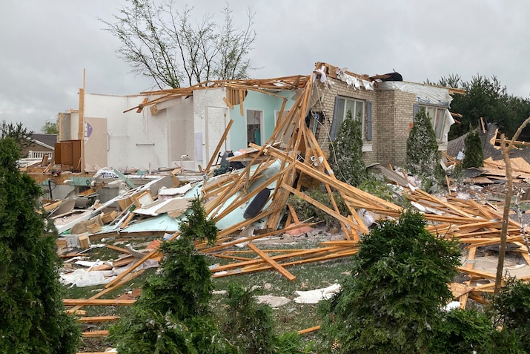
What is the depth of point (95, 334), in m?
4.41
